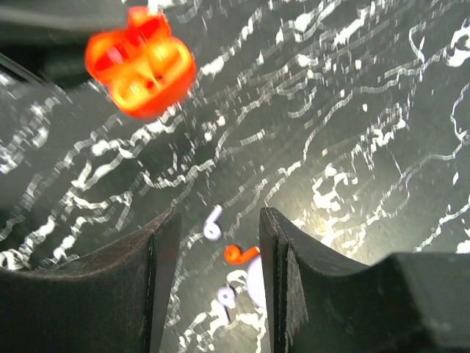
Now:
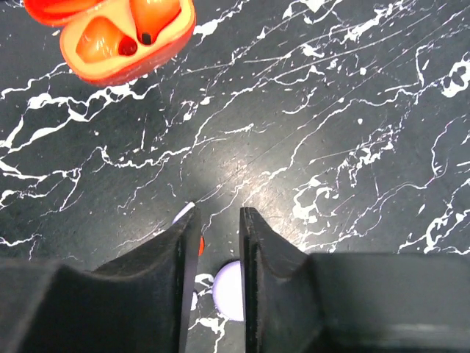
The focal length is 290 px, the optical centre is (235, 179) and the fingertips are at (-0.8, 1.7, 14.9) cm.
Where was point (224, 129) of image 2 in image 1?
[239, 138]
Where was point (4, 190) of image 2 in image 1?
[77, 217]
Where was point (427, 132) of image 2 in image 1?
[440, 102]
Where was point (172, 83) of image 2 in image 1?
[193, 113]
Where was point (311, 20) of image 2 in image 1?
[301, 40]
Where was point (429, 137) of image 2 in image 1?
[444, 107]
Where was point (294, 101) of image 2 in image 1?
[297, 103]
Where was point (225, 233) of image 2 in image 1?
[253, 230]
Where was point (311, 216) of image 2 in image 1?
[333, 202]
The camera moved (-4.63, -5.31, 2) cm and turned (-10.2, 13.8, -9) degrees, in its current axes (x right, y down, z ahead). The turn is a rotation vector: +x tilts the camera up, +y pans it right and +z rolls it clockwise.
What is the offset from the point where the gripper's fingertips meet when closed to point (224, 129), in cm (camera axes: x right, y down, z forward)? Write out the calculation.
Match in image 1: (239, 138)
Lens distortion: small
Without the rotation = (239, 138) rotated by (10.2, -13.8, 9) degrees = (178, 77)
Disparity in y = 77 − 129 = -52 px
Pixels from centre = 77 − 179 = -102 px
Depth = (focal length × move down − pixels from centre × move ahead) ÷ disparity = (290 × (-5.31) − (-102) × 2) ÷ (-52) = (-1539.9 − (-204)) ÷ (-52) = -1335.9 ÷ (-52) = 25.7 cm
Right of the camera = (x − centre x) × depth ÷ focal length = (224 − 235) × 25.7 ÷ 290 = -1.0 cm
Down from the camera = (y − centre y) × depth ÷ focal length = (129 − 179) × 25.7 ÷ 290 = -4.4 cm
Offset = (right, down, depth) − fingertips = (-1.0, -4.4, 25.7) − (-0.8, 1.7, 14.9) = (-0.2, -6.1, 10.8) cm
Between the fingers? no
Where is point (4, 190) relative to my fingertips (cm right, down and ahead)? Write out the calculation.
Match in image 1: (77, 217)
Lens distortion: small
Without the rotation = (77, 217) rotated by (10.2, -13.8, 9) degrees = (-30, 131)
Disparity in y = 131 − 190 = -59 px
Pixels from centre = 131 − 179 = -48 px
Depth = (focal length × move down − pixels from centre × move ahead) ÷ disparity = (290 × (-5.31) − (-48) × 2) ÷ (-59) = (-1539.9 − (-96)) ÷ (-59) = -1443.9 ÷ (-59) = 24.5 cm
Right of the camera ≈ -19.9 cm
Down from the camera ≈ 0.9 cm
Offset = (right, down, depth) − fingertips = (-19.9, 0.9, 24.5) − (-0.8, 1.7, 14.9) = (-19.1, -0.8, 9.6) cm
Between the fingers? no
